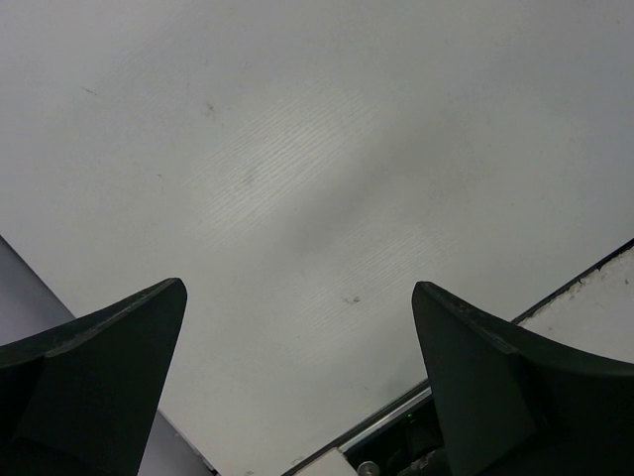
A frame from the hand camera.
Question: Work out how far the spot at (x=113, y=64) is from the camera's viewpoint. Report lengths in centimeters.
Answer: 41.7

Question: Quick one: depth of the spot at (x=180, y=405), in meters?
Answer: 0.493

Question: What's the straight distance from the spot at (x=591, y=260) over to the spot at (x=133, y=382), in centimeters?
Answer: 52.1

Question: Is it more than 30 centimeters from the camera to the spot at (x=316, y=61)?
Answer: Yes.

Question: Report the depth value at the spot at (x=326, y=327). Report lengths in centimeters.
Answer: 47.4

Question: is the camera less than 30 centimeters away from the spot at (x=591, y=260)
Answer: No.

